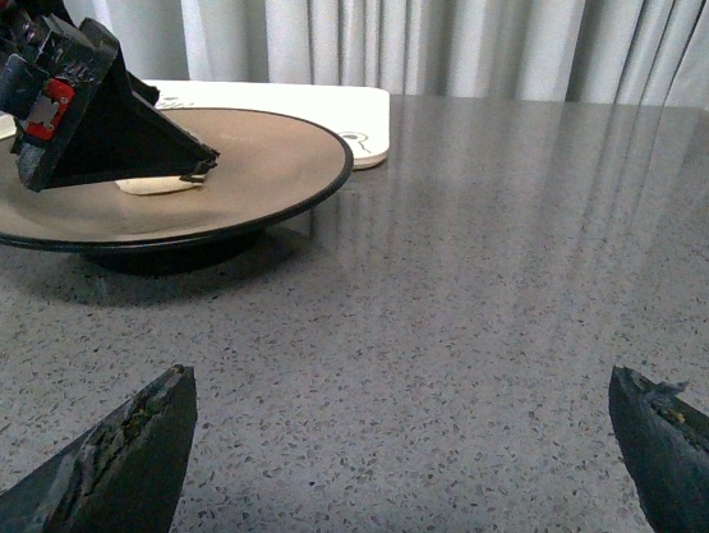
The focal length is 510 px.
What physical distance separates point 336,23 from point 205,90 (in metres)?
0.188

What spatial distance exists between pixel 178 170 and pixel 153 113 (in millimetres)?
37

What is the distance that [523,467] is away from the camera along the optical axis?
0.171 metres

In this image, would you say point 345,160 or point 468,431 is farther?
point 345,160

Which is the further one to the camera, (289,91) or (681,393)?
(289,91)

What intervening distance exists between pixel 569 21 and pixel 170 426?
0.686 metres

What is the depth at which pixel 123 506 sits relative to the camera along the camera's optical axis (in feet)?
0.242

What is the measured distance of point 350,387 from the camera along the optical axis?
202mm

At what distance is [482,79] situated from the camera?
66.8cm

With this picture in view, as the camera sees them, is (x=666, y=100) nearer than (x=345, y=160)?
No

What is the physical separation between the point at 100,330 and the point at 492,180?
306 millimetres

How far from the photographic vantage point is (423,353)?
0.221 meters

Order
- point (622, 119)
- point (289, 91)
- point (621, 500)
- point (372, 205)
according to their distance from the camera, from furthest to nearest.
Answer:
point (289, 91)
point (622, 119)
point (372, 205)
point (621, 500)

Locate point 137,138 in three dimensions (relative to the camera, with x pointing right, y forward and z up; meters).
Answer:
(-0.105, 0.244, 0.062)

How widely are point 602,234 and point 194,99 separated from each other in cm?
49.1

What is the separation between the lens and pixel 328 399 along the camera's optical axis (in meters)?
0.196

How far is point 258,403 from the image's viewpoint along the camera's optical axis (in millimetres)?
193

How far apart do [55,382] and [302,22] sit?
1.858 feet

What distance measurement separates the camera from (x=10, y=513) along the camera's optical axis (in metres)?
0.062

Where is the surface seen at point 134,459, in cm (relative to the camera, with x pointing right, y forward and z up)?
(-3.3, 7.6, -2.9)

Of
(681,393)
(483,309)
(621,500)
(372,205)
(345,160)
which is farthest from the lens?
(372,205)

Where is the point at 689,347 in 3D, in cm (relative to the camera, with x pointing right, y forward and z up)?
(15.2, 23.0, -3.7)

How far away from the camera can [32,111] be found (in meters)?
0.192
